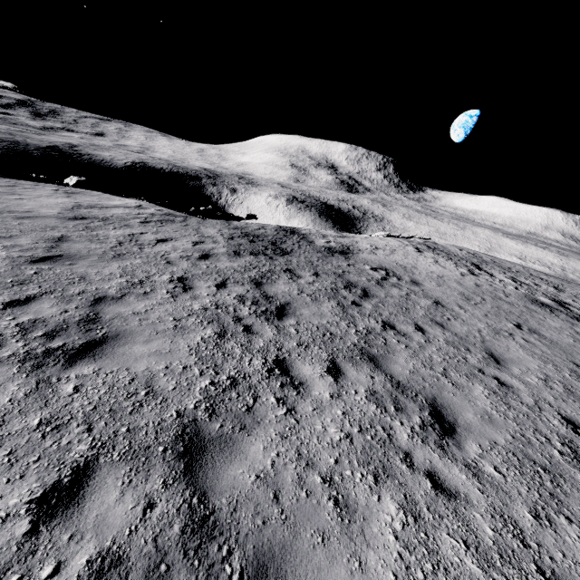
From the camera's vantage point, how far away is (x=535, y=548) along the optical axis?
3.15 meters

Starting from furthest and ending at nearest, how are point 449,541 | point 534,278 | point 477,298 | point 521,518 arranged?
1. point 534,278
2. point 477,298
3. point 521,518
4. point 449,541

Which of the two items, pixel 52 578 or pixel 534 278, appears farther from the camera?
pixel 534 278

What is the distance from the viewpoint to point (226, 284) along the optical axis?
8.27 m

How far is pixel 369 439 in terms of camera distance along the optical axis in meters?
4.16

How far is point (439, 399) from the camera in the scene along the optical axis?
5.46m

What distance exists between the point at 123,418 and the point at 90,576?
1.55 metres

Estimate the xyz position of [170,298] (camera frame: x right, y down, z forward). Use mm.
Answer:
(-2782, 201, 6770)

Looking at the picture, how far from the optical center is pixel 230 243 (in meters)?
12.4

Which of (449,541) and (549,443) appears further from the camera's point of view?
(549,443)

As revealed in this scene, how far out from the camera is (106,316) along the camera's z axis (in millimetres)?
5457

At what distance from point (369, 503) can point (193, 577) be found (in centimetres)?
192

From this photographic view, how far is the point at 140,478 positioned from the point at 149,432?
0.56m

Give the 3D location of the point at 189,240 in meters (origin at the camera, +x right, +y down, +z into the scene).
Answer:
(-3.95, -1.95, 11.43)

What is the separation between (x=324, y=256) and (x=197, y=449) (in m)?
11.6

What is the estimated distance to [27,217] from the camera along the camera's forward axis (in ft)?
31.7

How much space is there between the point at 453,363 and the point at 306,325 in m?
3.61

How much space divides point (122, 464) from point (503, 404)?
6594 millimetres

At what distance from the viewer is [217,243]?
11961mm

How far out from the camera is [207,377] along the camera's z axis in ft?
15.0

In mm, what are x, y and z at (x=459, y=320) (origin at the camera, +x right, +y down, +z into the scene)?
(5742, 1031, 9852)

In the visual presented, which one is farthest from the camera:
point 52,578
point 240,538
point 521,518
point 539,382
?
point 539,382

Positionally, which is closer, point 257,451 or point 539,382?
point 257,451
